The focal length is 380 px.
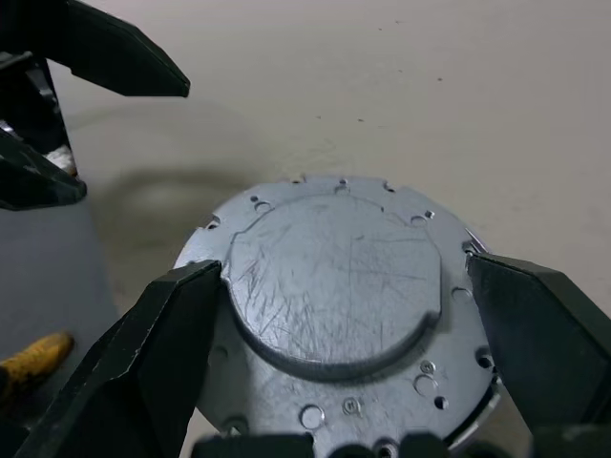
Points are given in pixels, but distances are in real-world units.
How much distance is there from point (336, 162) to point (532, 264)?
120 mm

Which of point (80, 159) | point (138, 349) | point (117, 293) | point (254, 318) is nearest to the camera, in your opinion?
point (138, 349)

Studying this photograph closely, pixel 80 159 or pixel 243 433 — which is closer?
pixel 243 433

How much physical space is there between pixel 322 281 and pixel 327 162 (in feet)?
0.36

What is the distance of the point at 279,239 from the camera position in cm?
10.2

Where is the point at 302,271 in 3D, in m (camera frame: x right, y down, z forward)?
(0.000, 0.010, 0.095)

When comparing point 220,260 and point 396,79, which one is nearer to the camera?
point 220,260

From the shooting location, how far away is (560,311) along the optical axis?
67 millimetres

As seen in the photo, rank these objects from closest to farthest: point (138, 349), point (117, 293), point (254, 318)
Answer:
point (138, 349) < point (254, 318) < point (117, 293)

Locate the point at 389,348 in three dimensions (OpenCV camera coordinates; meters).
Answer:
(0.019, 0.025, 0.080)

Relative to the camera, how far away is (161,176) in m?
0.20

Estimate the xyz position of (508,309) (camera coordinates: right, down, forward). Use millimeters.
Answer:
(44, 17, 80)

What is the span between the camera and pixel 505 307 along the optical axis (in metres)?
0.08

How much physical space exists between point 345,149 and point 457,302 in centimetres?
12.0

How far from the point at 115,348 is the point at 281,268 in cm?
4.4

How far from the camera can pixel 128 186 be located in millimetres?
194

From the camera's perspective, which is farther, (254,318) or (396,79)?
(396,79)

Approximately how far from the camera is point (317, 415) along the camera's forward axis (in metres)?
0.08

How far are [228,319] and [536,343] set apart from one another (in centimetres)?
6.6

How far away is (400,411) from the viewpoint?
0.08 metres

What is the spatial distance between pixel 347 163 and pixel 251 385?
130 millimetres

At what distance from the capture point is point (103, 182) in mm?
198

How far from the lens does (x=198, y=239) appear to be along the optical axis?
111mm
